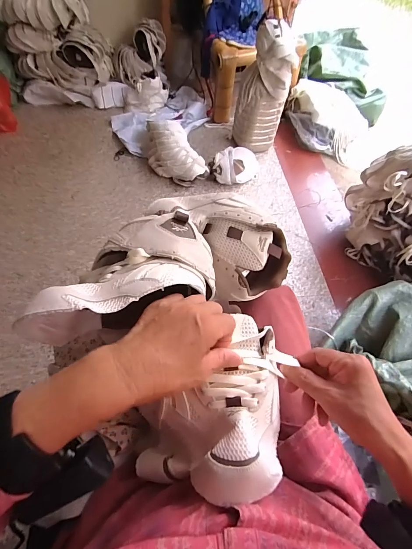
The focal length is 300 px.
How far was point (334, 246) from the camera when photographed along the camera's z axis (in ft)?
3.68

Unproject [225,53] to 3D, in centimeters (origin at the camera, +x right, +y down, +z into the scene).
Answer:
(8.9, -99.4, 134.4)

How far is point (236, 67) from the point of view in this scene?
1.37 m

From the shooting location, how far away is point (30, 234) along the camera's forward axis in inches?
42.02

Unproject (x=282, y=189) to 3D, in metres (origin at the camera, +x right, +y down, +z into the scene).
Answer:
(0.333, -0.372, 1.306)

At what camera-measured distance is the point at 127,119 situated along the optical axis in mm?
1462

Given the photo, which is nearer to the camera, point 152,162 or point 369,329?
point 369,329

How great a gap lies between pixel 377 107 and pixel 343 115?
36.7 centimetres

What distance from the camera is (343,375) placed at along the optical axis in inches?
12.25

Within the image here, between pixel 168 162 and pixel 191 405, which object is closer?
pixel 191 405

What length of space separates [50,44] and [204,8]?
0.75m

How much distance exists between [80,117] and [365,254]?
1.46m

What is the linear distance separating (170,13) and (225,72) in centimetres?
52.8

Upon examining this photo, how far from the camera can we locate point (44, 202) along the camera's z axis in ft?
3.78

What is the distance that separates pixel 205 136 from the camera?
4.885 ft

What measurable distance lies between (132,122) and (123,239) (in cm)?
132.2

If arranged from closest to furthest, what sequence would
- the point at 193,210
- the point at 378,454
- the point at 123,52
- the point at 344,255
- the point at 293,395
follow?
the point at 378,454 < the point at 293,395 < the point at 193,210 < the point at 344,255 < the point at 123,52

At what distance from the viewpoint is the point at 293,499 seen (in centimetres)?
29.5

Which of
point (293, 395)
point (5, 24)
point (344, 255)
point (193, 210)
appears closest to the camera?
point (293, 395)

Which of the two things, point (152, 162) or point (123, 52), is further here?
point (123, 52)

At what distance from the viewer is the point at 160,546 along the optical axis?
0.671 feet

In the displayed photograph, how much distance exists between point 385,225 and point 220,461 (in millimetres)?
988

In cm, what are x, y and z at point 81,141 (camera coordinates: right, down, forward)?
(-57.9, -62.0, 139.7)
